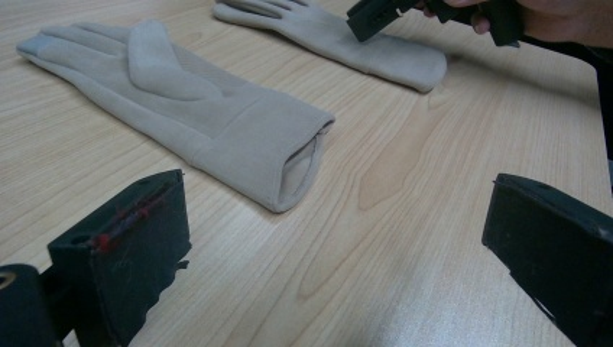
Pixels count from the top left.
**Question:** Please tell me the depth of point [587, 195] as seen from the camera.
**Answer:** 0.196 meters

**Question:** Does point [198, 327] lie beyond 0.08 meters of the camera? (Y/N)
**Answer:** Y

**Question:** Between point [369, 73] and point [132, 169], how far is it?
**Answer:** 0.206 meters

**Question:** Quick one: depth of point [132, 169]?
**Answer:** 0.171 meters

**Question:** What's the camera depth reading for point [369, 73]?
**Answer:** 0.280 meters

**Question:** Need depth of point [310, 151] from the camera.
**Answer:** 0.198 meters

**Question:** How far away does point [328, 25] sit from the point where this was shot?
**Answer:** 0.322 meters

